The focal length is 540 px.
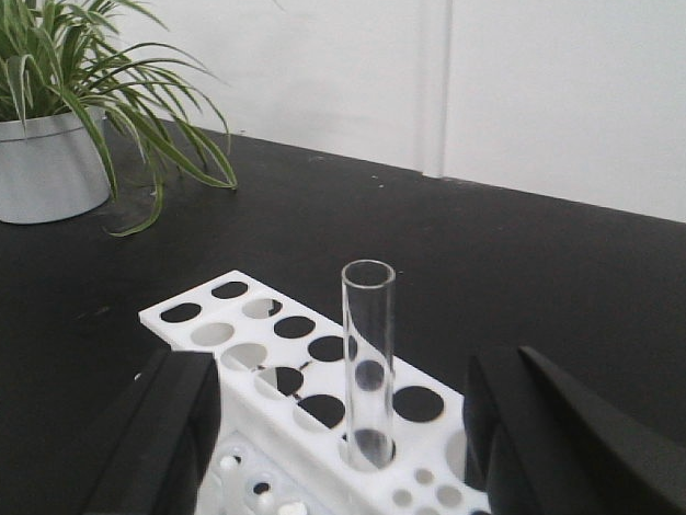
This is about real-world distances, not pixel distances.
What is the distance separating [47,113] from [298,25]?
39.4 cm

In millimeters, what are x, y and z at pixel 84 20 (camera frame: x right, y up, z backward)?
(-268, 247, -559)

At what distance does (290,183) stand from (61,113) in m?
0.296

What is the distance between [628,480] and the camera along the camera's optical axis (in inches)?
2.78

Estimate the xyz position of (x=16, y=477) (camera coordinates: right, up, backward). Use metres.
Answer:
(-0.196, -0.132, -0.331)

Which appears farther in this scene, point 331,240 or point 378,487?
point 331,240

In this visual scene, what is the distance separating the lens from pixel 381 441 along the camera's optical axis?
0.709 feet

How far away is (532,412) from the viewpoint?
0.304 feet

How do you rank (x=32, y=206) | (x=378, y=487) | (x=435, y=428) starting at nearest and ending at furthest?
(x=378, y=487) < (x=435, y=428) < (x=32, y=206)

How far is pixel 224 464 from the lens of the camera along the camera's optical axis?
31.6 centimetres

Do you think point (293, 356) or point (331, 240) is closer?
point (293, 356)

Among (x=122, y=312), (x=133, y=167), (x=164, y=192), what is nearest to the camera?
(x=122, y=312)

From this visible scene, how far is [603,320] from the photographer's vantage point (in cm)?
45.8

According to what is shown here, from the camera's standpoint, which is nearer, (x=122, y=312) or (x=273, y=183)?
(x=122, y=312)

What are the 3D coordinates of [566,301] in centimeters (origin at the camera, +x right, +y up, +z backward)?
(19.8, -3.9, -48.4)

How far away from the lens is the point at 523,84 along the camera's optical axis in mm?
664

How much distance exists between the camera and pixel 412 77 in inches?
29.46

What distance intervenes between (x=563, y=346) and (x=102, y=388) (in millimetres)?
350

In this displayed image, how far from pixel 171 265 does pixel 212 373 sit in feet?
1.566

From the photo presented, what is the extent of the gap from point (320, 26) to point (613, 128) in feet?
1.432

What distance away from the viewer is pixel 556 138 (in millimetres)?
668

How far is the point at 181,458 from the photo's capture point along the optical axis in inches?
3.48

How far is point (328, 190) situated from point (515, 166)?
0.251m
